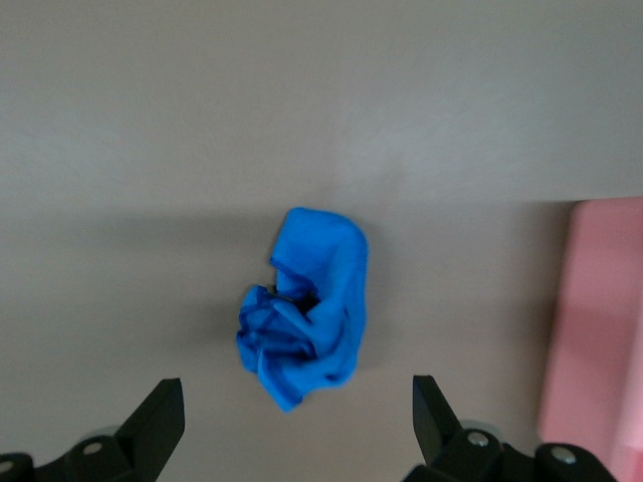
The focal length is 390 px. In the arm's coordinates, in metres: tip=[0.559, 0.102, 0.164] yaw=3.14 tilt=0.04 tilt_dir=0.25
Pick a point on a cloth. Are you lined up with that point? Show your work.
Cloth: at (299, 333)
Where the gripper would land: (314, 300)
Offset right in the picture ~ -0.011 m
Offset up in the picture ~ -0.025 m
Picture right, in the arm's axes = (cos(yaw), sin(yaw)) = (cos(3.14), sin(3.14)) = (-1.000, 0.002)
Picture up, in the arm's axes = (-sin(yaw), cos(yaw)) = (-0.002, -1.000)
Move = offset right * picture right + offset up * picture up = -0.011 * (-1.000, 0.002) + (-0.025) * (-0.002, -1.000) = (0.011, 0.025) m
Goal = tip + move = (0.559, 0.102) + (0.011, 0.025) = (0.570, 0.127) m
Length of the move = sqrt(0.011**2 + 0.025**2) = 0.027 m
Lined up (within 0.02 m)? 0.027 >= 0.02, so no
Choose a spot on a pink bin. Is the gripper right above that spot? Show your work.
Pink bin: at (593, 394)
Where the gripper would land: (314, 300)
Offset right in the picture ~ 0.200 m
Offset up in the picture ~ -0.066 m
Picture right, in the arm's axes = (cos(yaw), sin(yaw)) = (cos(3.14), sin(3.14)) = (-1.000, 0.002)
Picture up, in the arm's axes = (-sin(yaw), cos(yaw)) = (-0.002, -1.000)
Move = offset right * picture right + offset up * picture up = 0.200 * (-1.000, 0.002) + (-0.066) * (-0.002, -1.000) = (-0.200, 0.066) m
Goal = tip + move = (0.559, 0.102) + (-0.200, 0.066) = (0.359, 0.168) m
Length of the move = sqrt((-0.200)**2 + 0.066**2) = 0.211 m
Lined up (within 0.02 m)? 0.211 >= 0.02, so no
